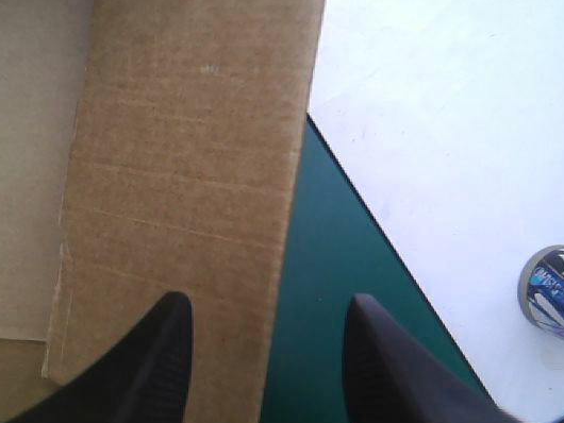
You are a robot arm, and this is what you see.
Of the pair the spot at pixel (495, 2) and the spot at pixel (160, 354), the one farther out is the spot at pixel (495, 2).
